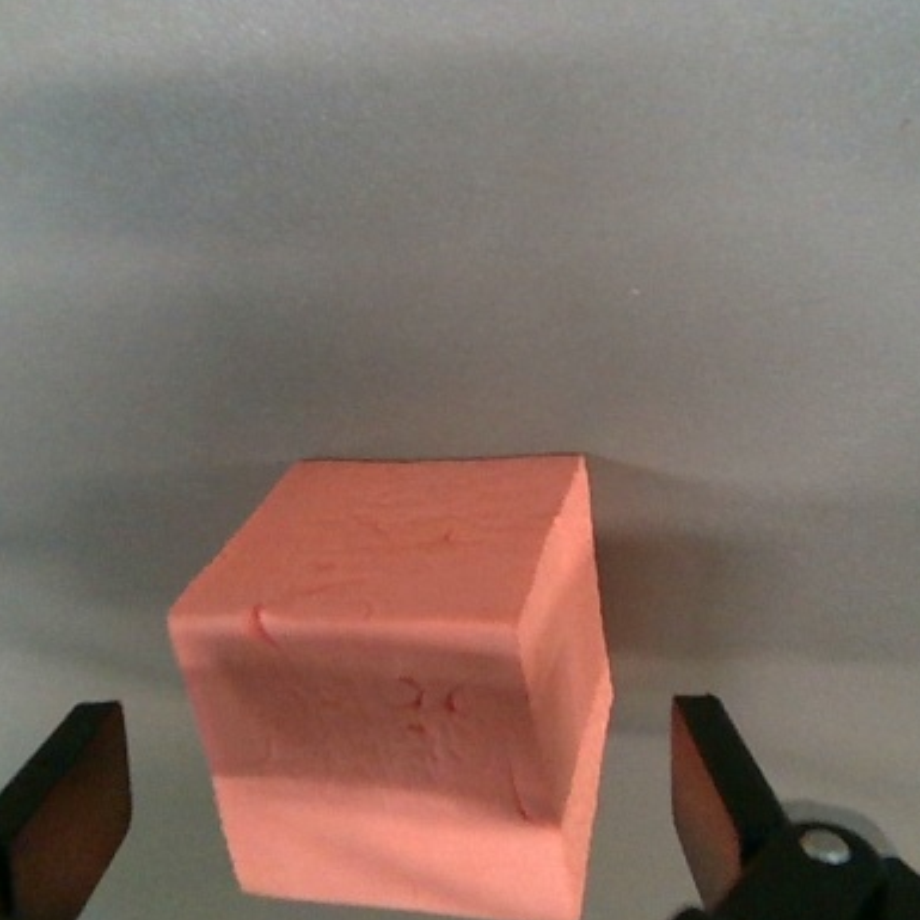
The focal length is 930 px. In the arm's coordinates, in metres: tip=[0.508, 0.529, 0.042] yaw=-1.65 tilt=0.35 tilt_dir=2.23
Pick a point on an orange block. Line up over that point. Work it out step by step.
Orange block: at (409, 675)
Going straight down, the gripper lands at: (401, 715)
Error right in the image ≈ 0.009 m
Error up in the image ≈ 0.026 m
Image right, in the arm's axes = (cos(yaw), sin(yaw)) = (cos(-1.65), sin(-1.65)) = (-0.079, -0.997)
Image up, in the arm's axes = (-sin(yaw), cos(yaw)) = (0.997, -0.079)
Move = error right × image right + error up × image up = 0.009 × (-0.079, -0.997) + 0.026 × (0.997, -0.079) = (0.025, -0.011) m
Goal = tip + move = (0.508, 0.529) + (0.025, -0.011) = (0.533, 0.518) m
Length of the move = √(0.025² + (-0.011)²) = 0.027 m
Lined up before moving (within 0.02 m)? 0.027 ≥ 0.02, so no
